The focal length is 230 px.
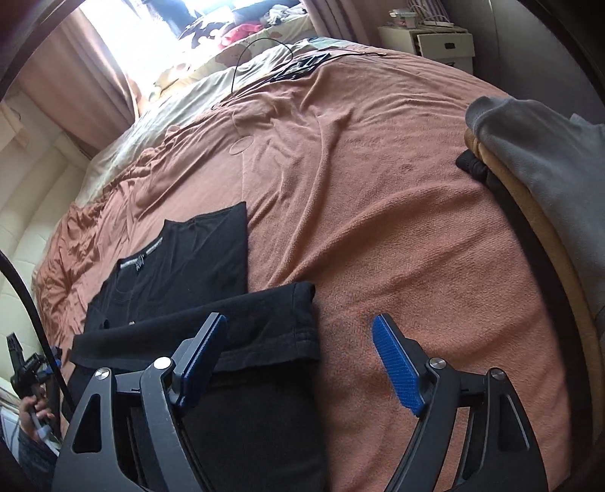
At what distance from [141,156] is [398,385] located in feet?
3.397

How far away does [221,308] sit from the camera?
0.653 feet

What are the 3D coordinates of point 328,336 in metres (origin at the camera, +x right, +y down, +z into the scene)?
(0.024, 0.068, 0.195)

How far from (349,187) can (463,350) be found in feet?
0.700

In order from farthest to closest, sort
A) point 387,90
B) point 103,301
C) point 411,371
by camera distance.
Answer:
point 103,301 → point 387,90 → point 411,371

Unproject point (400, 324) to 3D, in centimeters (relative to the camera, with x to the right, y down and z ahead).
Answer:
(8.1, 5.5, 17.6)

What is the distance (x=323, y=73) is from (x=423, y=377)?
0.537m

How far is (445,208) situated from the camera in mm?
206

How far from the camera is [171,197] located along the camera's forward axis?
0.482 metres

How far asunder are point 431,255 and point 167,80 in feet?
5.505

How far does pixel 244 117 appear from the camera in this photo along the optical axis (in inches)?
18.57

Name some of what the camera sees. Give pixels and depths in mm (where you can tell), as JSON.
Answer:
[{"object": "brown fleece blanket", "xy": [378, 189], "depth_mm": 255}, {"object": "black t-shirt", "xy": [182, 261], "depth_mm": 345}, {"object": "white nightstand", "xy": [427, 42]}, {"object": "black cable", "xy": [235, 73]}]

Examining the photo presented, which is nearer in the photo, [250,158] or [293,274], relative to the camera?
[293,274]

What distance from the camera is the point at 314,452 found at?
0.139 metres

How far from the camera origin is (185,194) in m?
0.460

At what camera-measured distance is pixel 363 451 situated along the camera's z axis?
13.4 centimetres

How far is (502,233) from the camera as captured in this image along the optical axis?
166mm

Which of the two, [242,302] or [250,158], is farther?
[250,158]
